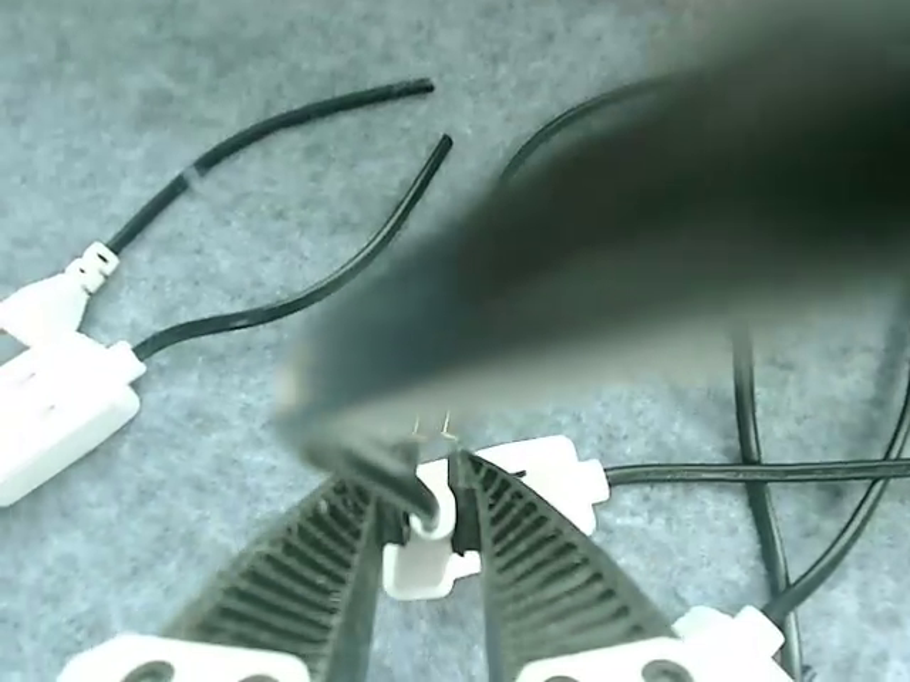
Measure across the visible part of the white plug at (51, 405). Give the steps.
True size ≈ 3.3 cm
Endpoints: (18, 356), (84, 454)
Size in the image = √((84 − 18)² + (454 − 356)²) = 118 px
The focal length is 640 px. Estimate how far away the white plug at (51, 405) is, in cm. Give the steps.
Distance from the camera = focal length × true size / size in the image = 640 × 3.3 / 118 = 17.9 cm
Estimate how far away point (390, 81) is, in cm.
23.2
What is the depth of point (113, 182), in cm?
22.2
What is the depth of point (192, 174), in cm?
21.9
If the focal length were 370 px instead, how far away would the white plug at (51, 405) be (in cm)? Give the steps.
Distance from the camera = focal length × true size / size in the image = 370 × 3.3 / 118 = 10.3 cm
